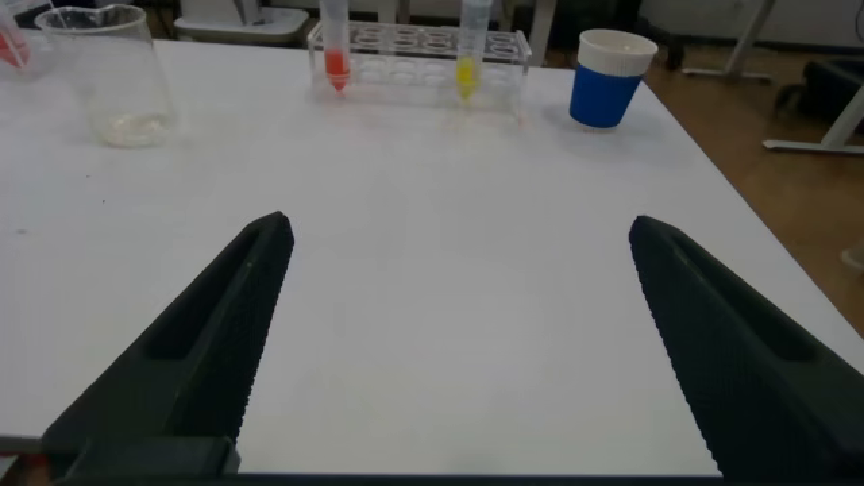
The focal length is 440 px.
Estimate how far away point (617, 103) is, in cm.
46.2
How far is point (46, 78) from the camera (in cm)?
51.9
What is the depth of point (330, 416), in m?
0.234
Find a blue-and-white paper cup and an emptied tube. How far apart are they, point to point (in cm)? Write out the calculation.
Blue-and-white paper cup: at (616, 53), depth: about 42.5 cm
Emptied tube: at (331, 20), depth: about 45.7 cm
Offset across the image: about 28.9 cm
Depth offset = 45.7 - 42.5 = 3.2 cm
Total distance = sqrt(offset across the image^2 + depth offset^2) = sqrt(28.9^2 + 3.2^2) = 29.1 cm
